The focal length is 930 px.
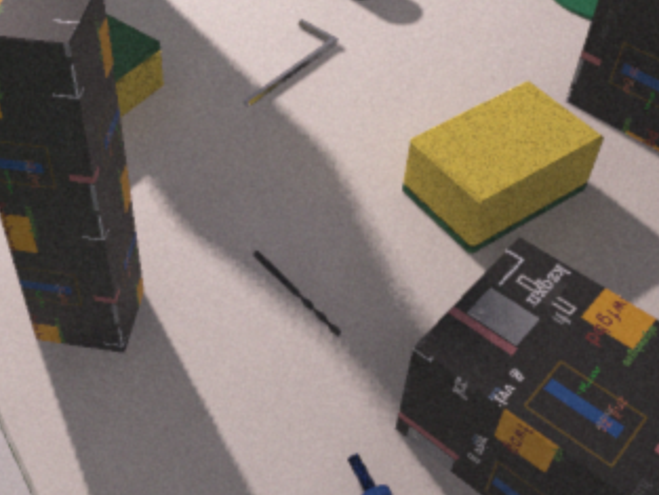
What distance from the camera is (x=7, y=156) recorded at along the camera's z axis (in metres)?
0.344

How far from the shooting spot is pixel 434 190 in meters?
0.491

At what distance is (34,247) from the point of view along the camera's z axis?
0.385 metres

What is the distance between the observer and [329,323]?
1.496 feet

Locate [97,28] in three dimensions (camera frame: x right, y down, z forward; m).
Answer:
(-0.084, -0.080, 0.326)

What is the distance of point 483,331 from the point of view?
0.382 meters

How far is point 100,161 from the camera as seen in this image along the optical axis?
35.3 cm

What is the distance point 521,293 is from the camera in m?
0.395

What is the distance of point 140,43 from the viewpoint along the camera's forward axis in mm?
536

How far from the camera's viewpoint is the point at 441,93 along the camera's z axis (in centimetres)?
57.5
